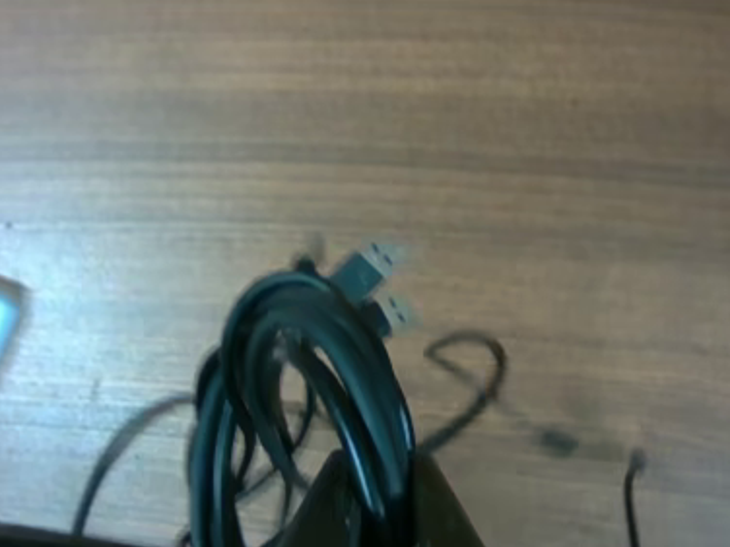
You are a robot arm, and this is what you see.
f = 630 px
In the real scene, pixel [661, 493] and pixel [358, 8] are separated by 0.34 meters, point to point.
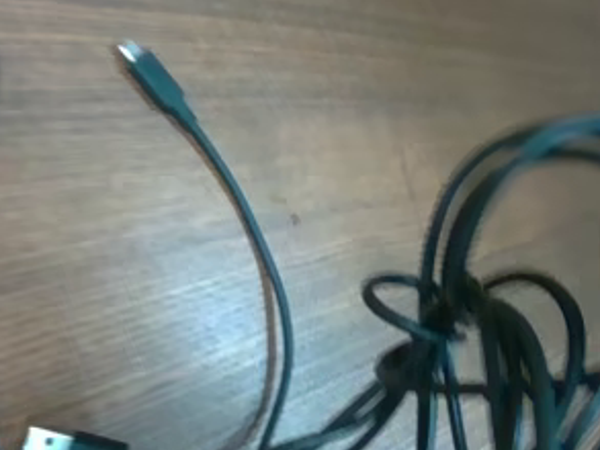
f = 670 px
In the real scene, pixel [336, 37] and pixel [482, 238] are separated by 0.15 meters, point to point.
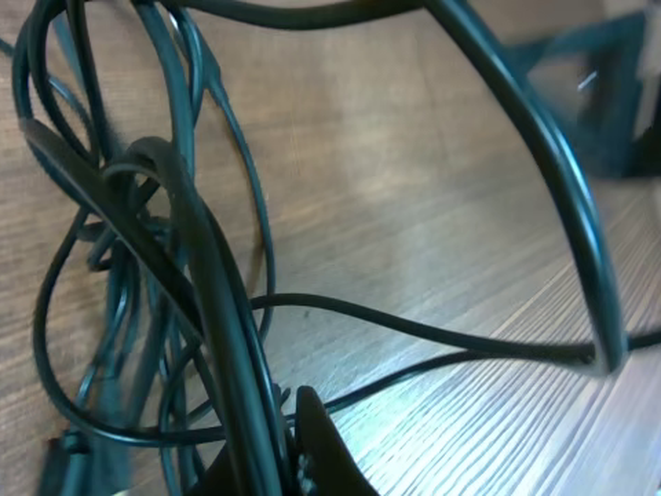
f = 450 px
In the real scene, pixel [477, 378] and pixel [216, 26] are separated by 0.26 meters, point to point.
